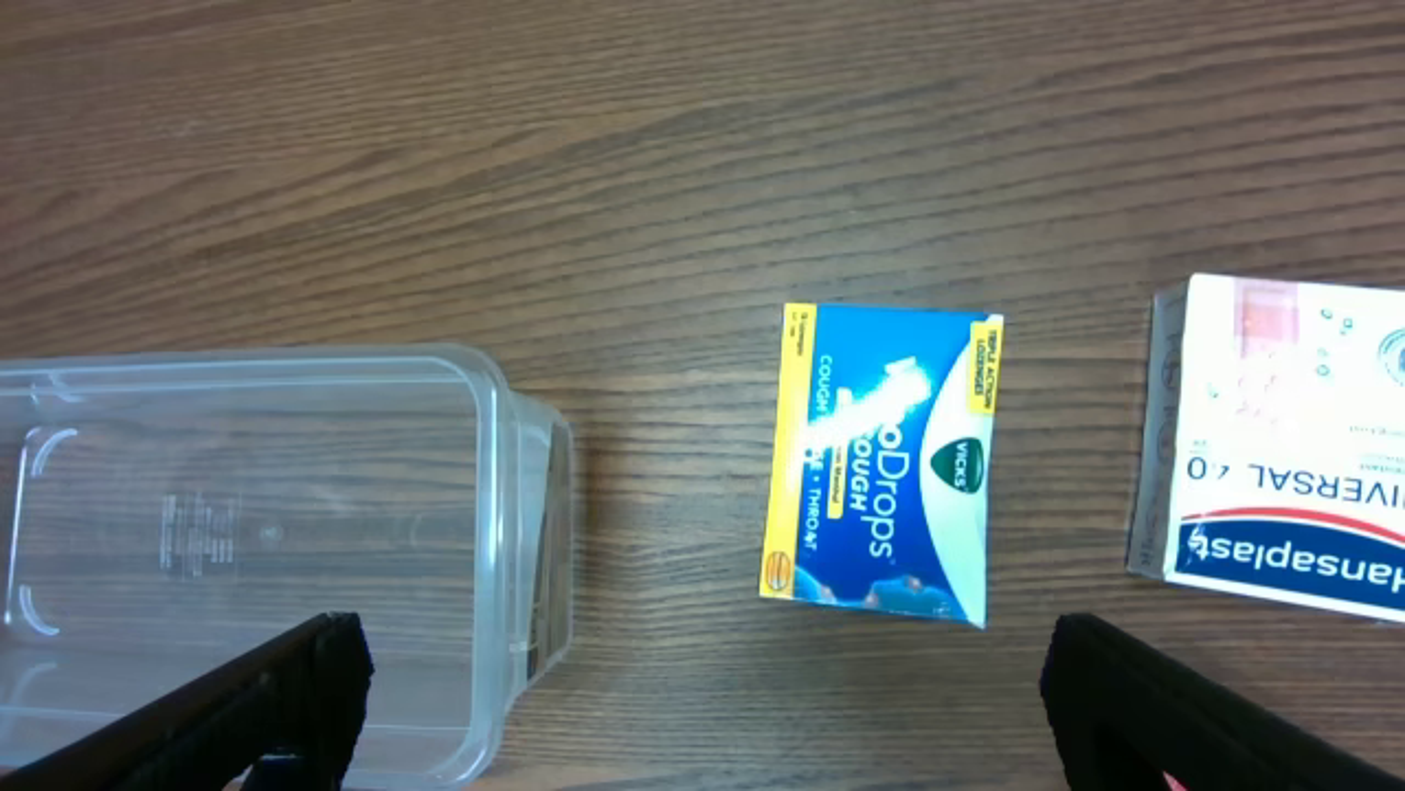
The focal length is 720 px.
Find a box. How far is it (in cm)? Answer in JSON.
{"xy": [1269, 497], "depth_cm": 23.0}
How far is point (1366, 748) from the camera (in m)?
0.252
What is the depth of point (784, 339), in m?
0.275
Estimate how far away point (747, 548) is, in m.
0.297
